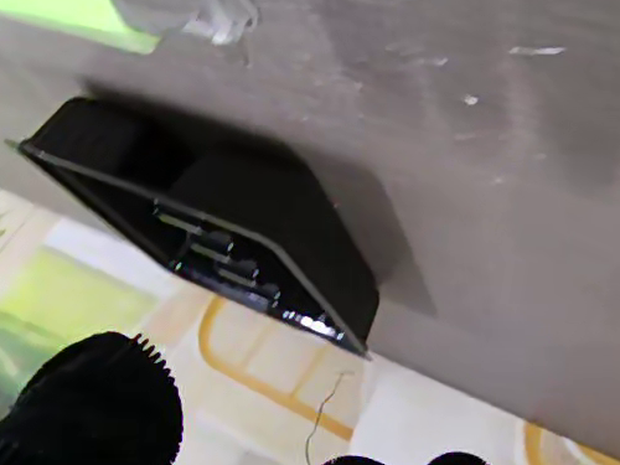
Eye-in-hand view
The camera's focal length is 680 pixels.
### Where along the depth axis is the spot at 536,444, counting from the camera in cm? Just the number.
42.5

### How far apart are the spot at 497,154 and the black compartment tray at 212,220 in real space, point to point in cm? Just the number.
11.8

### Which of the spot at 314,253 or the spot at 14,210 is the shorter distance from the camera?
spot at 314,253

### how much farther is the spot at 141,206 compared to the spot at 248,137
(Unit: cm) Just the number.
7.9

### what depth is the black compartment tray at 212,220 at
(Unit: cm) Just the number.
26.8

